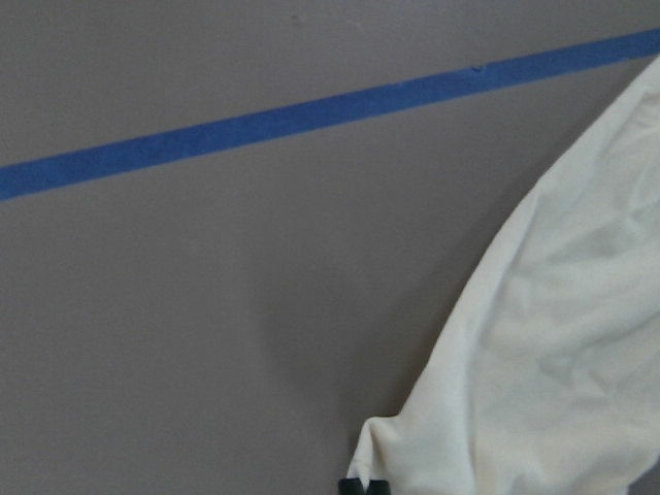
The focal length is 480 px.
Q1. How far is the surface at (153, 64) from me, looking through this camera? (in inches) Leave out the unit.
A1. 6.1

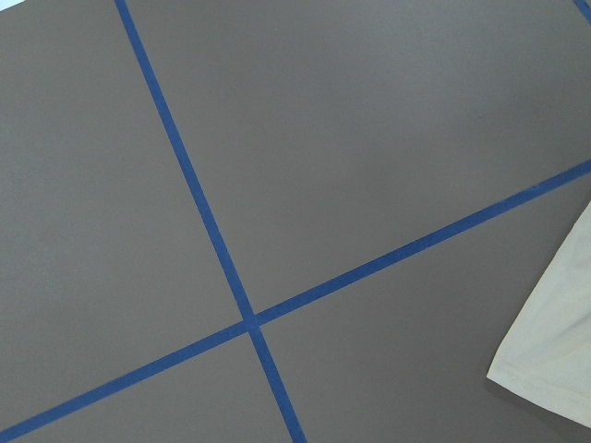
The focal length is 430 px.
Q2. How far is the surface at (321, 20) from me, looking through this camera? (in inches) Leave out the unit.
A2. 16.4

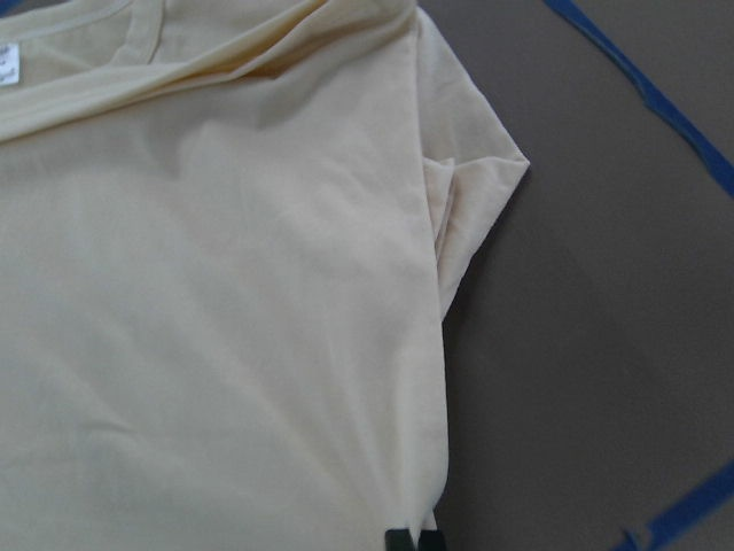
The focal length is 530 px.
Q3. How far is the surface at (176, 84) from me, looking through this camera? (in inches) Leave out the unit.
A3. 10.3

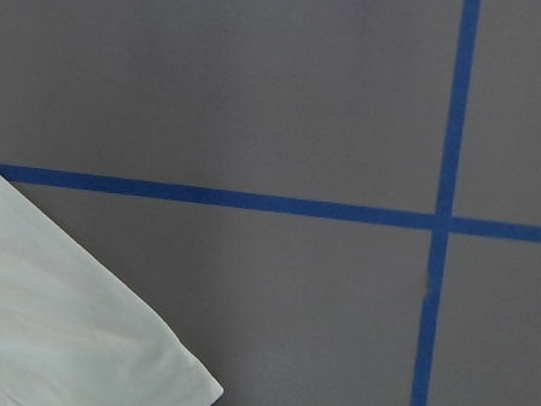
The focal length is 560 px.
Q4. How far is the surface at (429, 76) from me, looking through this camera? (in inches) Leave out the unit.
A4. 13.3

